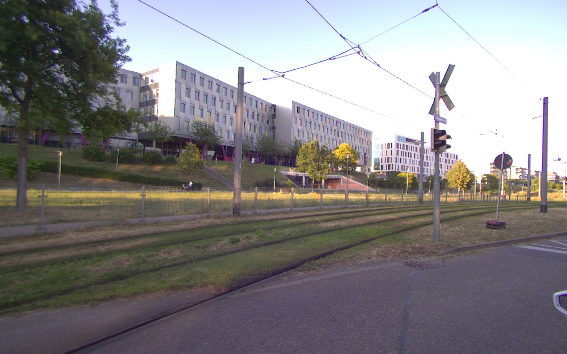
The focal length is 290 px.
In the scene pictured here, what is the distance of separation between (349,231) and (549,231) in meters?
7.91

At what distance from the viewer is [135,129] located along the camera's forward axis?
13.9 meters

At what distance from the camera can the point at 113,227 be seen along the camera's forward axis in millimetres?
8225

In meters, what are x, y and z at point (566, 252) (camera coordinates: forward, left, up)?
(7.30, -7.05, -1.76)

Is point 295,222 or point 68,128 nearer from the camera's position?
point 295,222

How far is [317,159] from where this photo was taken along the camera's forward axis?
2038 inches

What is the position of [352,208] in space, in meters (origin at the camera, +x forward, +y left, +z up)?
(16.79, -3.85, -1.65)

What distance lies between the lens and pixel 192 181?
4819cm

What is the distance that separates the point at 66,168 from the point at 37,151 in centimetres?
879

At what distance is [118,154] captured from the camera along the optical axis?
49.3 m

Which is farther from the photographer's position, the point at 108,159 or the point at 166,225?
the point at 108,159

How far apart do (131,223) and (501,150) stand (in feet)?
44.1

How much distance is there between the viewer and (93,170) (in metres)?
42.2

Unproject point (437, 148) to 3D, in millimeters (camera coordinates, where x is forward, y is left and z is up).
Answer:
(8075, -4207, 817)

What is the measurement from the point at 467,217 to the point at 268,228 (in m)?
10.3

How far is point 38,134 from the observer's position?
164 feet

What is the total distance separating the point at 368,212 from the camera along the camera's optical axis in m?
15.1

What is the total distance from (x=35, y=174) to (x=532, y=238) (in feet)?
164

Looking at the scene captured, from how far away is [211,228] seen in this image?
8537 mm

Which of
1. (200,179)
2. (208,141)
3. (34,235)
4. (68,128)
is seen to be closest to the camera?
(34,235)

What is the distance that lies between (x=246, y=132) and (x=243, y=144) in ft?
14.3

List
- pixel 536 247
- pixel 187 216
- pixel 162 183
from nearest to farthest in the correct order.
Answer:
pixel 536 247
pixel 187 216
pixel 162 183
